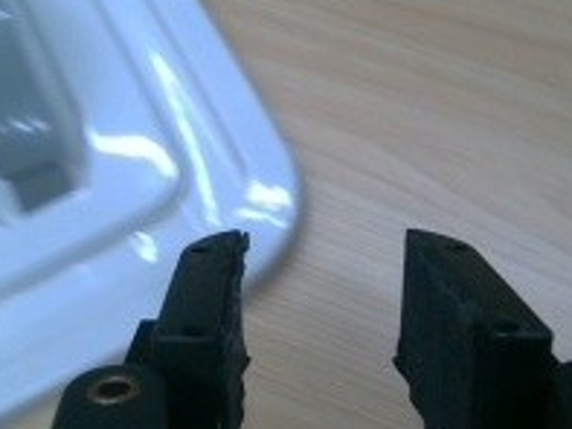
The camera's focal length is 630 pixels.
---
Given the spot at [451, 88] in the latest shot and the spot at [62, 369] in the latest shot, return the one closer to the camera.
spot at [62, 369] in the latest shot
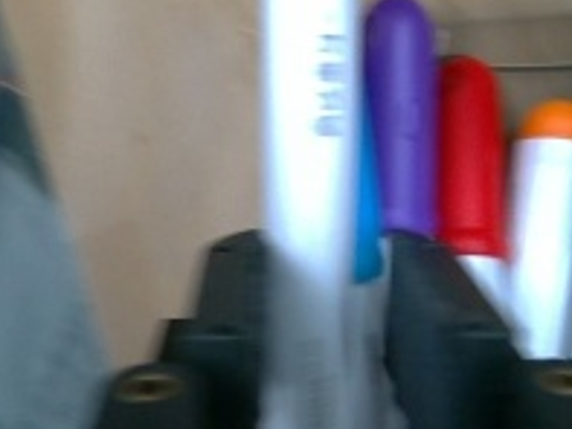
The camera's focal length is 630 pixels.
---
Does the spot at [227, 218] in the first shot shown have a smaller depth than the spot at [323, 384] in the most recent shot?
No.
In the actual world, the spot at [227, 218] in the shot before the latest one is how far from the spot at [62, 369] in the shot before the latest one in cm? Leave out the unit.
7.1
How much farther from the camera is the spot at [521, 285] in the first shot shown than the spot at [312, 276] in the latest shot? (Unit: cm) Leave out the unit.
11.7
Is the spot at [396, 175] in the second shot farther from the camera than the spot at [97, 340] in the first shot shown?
No.
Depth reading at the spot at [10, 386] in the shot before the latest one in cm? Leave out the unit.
19.1
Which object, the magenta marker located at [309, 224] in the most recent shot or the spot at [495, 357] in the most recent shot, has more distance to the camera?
magenta marker located at [309, 224] in the most recent shot
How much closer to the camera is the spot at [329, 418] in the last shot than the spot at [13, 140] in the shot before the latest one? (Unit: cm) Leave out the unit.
11.5
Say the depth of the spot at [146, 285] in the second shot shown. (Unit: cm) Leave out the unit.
17.4
